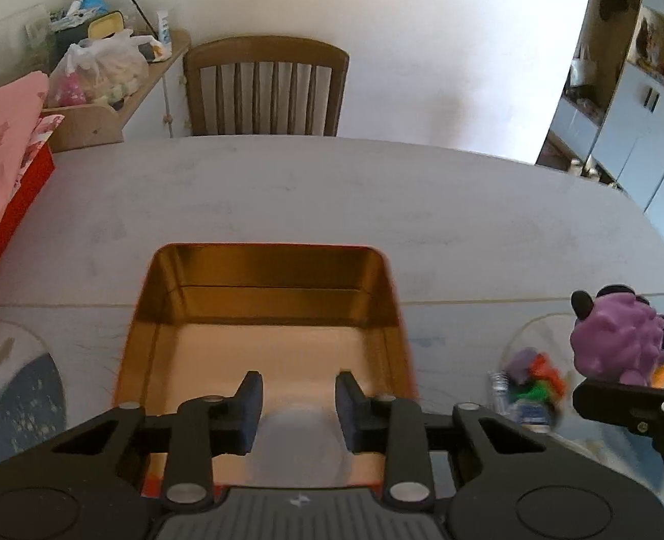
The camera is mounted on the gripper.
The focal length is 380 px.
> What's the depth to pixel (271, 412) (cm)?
26.8 centimeters.
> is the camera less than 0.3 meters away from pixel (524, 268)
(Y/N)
N.
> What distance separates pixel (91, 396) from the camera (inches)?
9.7 inches.
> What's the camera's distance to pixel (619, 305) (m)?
0.136 meters.
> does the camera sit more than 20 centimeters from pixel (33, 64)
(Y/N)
Y.
